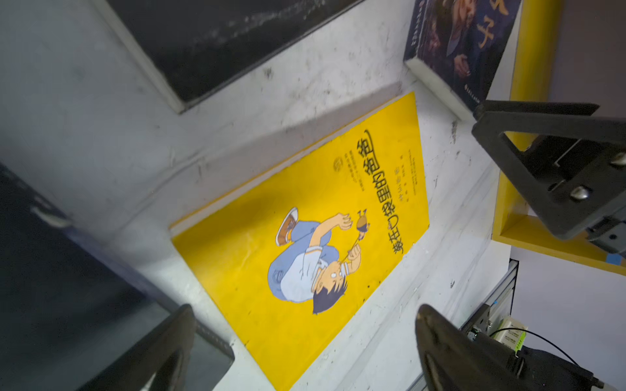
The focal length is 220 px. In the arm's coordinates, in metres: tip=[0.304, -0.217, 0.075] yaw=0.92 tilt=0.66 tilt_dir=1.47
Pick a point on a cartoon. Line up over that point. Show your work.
Cartoon: pixel (307, 274)
Spot straight below the gripper: (263, 274)
Offset right in the image: about 0.035 m
Offset up in the image: about -0.013 m
Image right, in the arm's axes = (cos(yaw), sin(yaw)) = (cos(0.92), sin(0.92)) = (0.606, 0.796)
Image up, in the arm's axes = (-sin(yaw), cos(yaw)) = (-0.796, 0.606)
Move = offset right * image right + offset up * image up = 0.035 * (0.606, 0.796) + (-0.013) * (-0.796, 0.606) = (0.032, 0.020) m
Target = tip + move = (0.304, -0.217) + (0.032, 0.020) = (0.336, -0.197) m
Distance to move = sqrt(0.032^2 + 0.020^2) = 0.038 m
Lined up before moving (within 0.02 m)? 0.038 >= 0.02, so no
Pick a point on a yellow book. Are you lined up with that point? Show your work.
Yellow book: pixel (290, 253)
Spot straight below the gripper: (263, 274)
Offset right in the image: about 0.020 m
Offset up in the image: about 0.007 m
Image right, in the arm's axes = (cos(yaw), sin(yaw)) = (cos(0.92), sin(0.92)) = (0.606, 0.796)
Image up, in the arm's axes = (-sin(yaw), cos(yaw)) = (-0.796, 0.606)
Move = offset right * image right + offset up * image up = 0.020 * (0.606, 0.796) + 0.007 * (-0.796, 0.606) = (0.007, 0.020) m
Target = tip + move = (0.304, -0.217) + (0.007, 0.020) = (0.311, -0.197) m
Distance to move = sqrt(0.007^2 + 0.020^2) = 0.021 m
Lined up (within 0.02 m)? 0.021 >= 0.02, so no
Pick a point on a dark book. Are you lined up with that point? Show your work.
Dark book: pixel (459, 33)
Spot straight below the gripper: (263, 274)
Offset right in the image: about 0.219 m
Offset up in the image: about 0.183 m
Image right, in the arm's axes = (cos(yaw), sin(yaw)) = (cos(0.92), sin(0.92)) = (0.606, 0.796)
Image up, in the arm's axes = (-sin(yaw), cos(yaw)) = (-0.796, 0.606)
Move = offset right * image right + offset up * image up = 0.219 * (0.606, 0.796) + 0.183 * (-0.796, 0.606) = (-0.013, 0.285) m
Target = tip + move = (0.304, -0.217) + (-0.013, 0.285) = (0.291, 0.068) m
Distance to move = sqrt((-0.013)^2 + 0.285^2) = 0.285 m
Lined up (within 0.02 m)? 0.285 >= 0.02, so no
